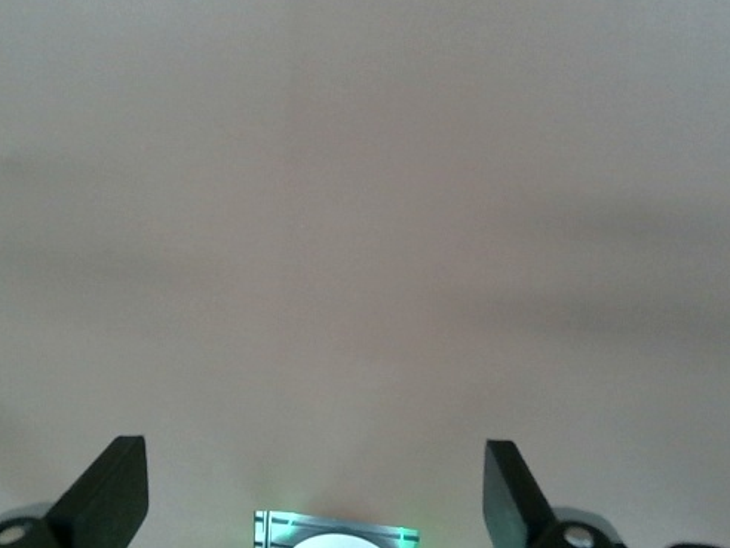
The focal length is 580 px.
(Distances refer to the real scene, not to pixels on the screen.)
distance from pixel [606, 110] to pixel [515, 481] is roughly 448 millimeters
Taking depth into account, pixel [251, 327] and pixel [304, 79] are 256 millimeters apart.
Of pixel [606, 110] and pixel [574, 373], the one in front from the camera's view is pixel [606, 110].
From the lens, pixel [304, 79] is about 502 millimeters away.
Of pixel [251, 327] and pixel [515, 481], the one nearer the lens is pixel [515, 481].
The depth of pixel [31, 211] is 568 millimeters.
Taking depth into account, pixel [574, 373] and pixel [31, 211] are 573 millimeters apart.
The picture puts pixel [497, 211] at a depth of 534 millimeters.
